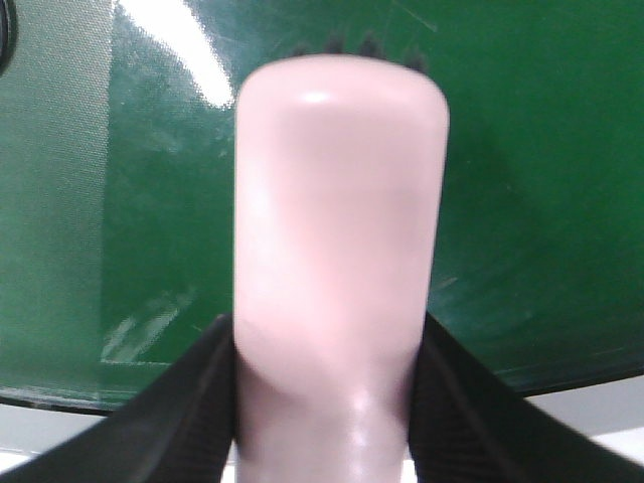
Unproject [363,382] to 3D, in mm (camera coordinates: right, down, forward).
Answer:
(7, 27, 85)

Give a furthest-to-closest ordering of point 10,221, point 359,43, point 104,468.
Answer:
point 10,221
point 359,43
point 104,468

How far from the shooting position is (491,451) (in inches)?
2.81

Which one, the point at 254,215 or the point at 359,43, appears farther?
the point at 359,43

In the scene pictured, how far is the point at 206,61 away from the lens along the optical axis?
21.6 cm

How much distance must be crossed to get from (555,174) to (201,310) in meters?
0.18

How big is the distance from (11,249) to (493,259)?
231 millimetres

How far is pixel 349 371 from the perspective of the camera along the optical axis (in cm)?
8.8

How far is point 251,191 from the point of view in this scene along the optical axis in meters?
0.10

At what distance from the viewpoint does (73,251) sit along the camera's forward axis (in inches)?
9.50

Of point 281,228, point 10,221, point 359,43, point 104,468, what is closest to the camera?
point 104,468

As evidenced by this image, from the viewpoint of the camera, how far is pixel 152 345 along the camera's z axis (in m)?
0.25

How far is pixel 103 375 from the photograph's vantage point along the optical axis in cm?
25.8

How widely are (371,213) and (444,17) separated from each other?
0.15 meters

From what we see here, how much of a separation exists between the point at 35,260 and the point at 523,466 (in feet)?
0.79

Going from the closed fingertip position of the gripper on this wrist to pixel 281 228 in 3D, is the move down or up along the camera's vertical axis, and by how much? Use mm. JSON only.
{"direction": "up", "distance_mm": 29}

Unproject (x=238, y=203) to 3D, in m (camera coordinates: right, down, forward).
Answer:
(-0.017, -0.004, 0.103)

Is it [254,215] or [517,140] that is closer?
[254,215]

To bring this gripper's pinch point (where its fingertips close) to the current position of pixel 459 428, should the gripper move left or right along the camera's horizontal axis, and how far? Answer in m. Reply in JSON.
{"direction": "right", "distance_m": 0.022}

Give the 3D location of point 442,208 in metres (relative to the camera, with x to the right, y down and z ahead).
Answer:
(0.055, -0.007, 0.230)

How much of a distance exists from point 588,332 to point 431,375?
0.18 m

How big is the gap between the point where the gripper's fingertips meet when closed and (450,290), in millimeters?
135

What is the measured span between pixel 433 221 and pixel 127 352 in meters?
0.20

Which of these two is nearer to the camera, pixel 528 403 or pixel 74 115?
pixel 528 403

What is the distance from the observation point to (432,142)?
0.10 m

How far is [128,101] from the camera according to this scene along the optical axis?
222 mm

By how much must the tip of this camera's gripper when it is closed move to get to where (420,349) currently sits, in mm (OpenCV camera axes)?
(21, -3, -14)
